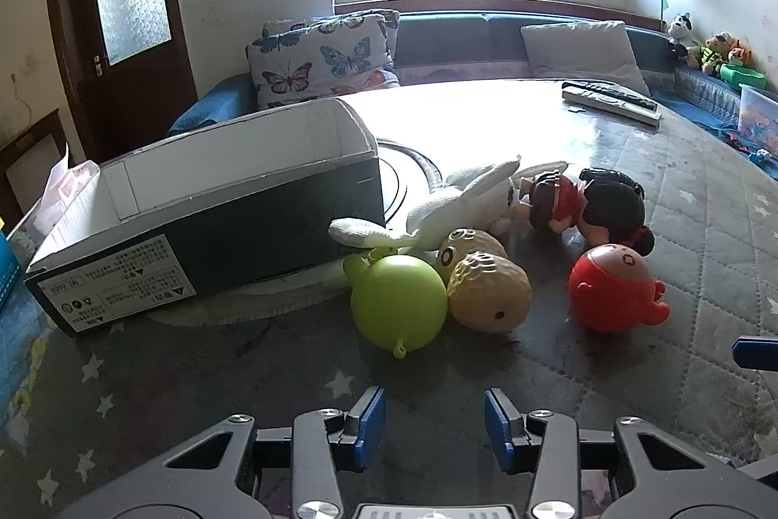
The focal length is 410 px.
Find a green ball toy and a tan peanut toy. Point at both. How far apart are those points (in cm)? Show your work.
Green ball toy: at (398, 300), depth ≈ 19.0 cm
Tan peanut toy: at (488, 289), depth ≈ 20.0 cm
Gap in the image plane ≈ 4.4 cm
Depth gap = 20.0 - 19.0 = 1.0 cm
Total distance = sqrt(gap in the image plane^2 + depth gap^2) = sqrt(4.4^2 + 1.0^2) = 4.5 cm
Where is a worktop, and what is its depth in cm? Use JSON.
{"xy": [732, 222], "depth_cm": 31.0}
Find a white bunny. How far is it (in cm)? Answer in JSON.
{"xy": [461, 205], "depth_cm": 24.4}
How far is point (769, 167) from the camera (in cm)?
115.6
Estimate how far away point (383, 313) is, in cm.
19.0
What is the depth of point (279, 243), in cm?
25.1
